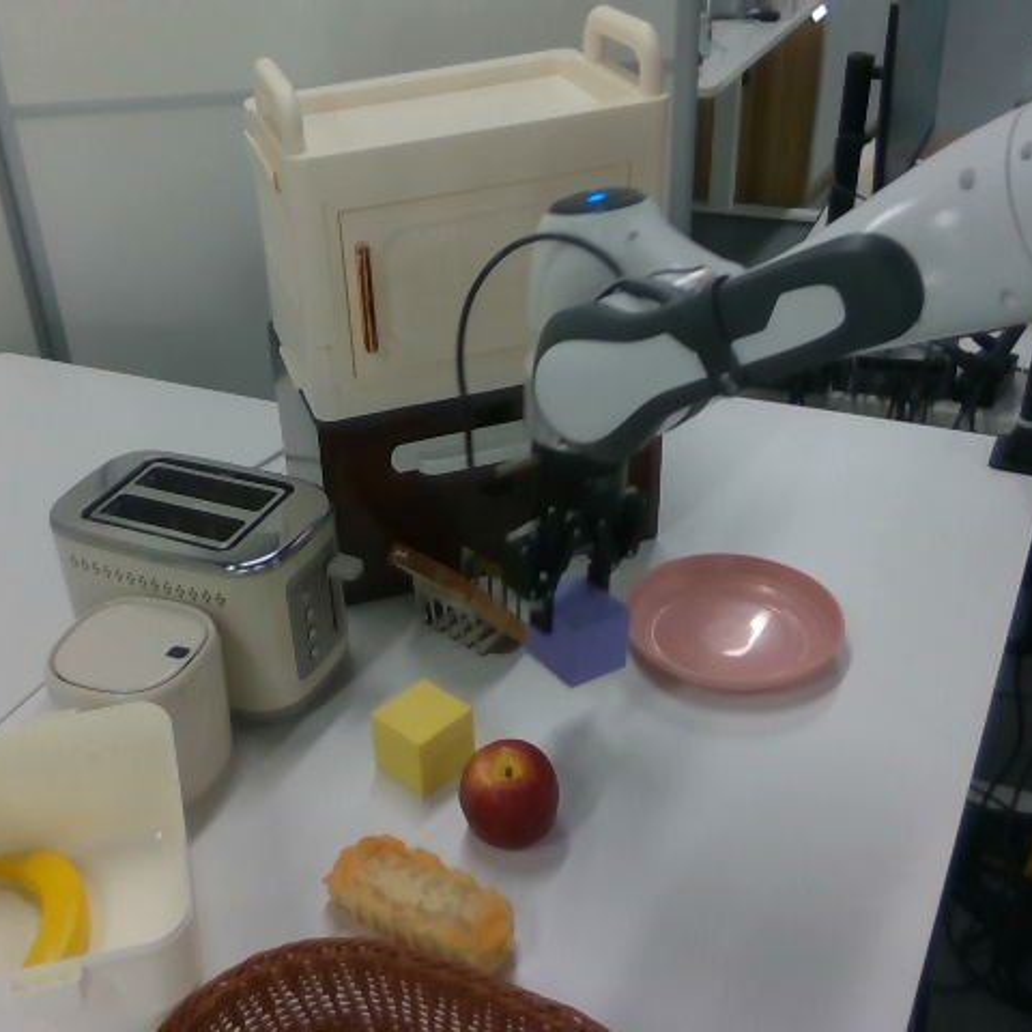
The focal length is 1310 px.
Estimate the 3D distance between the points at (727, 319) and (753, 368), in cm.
3.1
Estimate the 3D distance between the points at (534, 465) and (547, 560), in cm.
8.3
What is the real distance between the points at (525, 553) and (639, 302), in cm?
25.5
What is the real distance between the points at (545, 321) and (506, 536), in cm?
17.8
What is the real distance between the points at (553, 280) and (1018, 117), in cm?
31.7
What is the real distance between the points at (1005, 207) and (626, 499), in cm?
44.5
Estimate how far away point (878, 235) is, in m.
0.681
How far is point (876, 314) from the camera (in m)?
0.687
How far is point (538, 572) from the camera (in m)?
1.058
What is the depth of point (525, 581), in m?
1.023
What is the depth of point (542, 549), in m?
1.054
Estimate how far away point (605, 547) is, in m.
1.049
